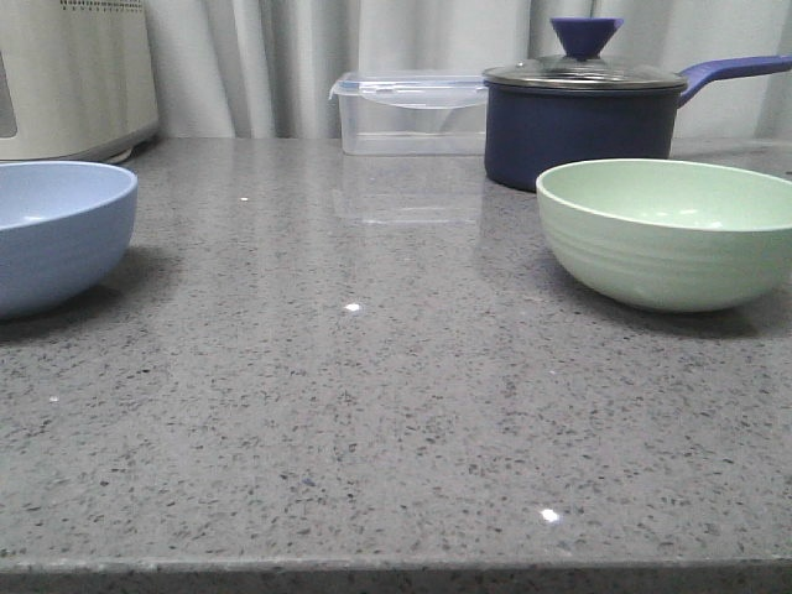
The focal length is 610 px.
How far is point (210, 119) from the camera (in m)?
0.74
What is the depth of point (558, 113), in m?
0.48
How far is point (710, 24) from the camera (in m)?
0.75
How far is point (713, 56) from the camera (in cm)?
75.3
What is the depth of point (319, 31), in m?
0.73
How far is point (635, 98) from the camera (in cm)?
46.6
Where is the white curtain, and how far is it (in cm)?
(228, 68), 78.9 cm
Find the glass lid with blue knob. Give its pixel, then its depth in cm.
(585, 38), 50.3 cm
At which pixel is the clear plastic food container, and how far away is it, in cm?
(422, 113), 81.5 cm
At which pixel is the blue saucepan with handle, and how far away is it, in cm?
(566, 107), 47.3 cm
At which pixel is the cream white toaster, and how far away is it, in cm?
(81, 74), 52.2 cm
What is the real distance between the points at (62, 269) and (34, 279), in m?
0.01
